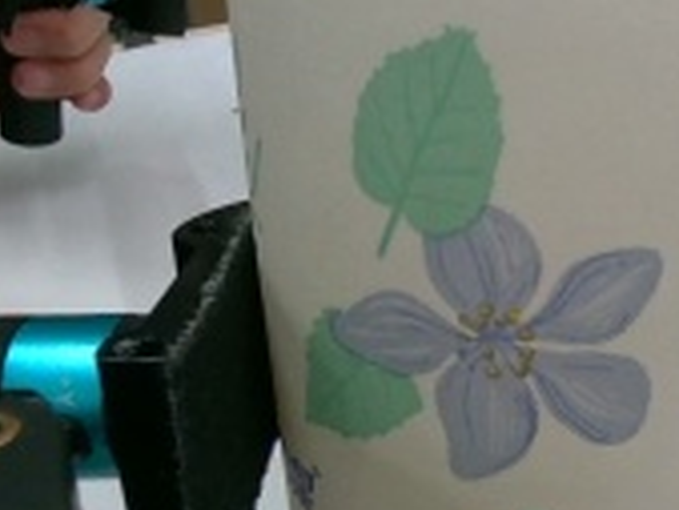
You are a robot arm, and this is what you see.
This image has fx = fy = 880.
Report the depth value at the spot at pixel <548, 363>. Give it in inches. 2.7 in.
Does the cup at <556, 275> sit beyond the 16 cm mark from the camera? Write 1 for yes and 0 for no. 0
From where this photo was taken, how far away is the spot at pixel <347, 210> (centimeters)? 7.1 cm.
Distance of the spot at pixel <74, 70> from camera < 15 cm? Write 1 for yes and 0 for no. 0
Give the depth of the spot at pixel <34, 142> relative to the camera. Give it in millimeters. 365 mm.
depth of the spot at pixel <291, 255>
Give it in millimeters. 77 mm.
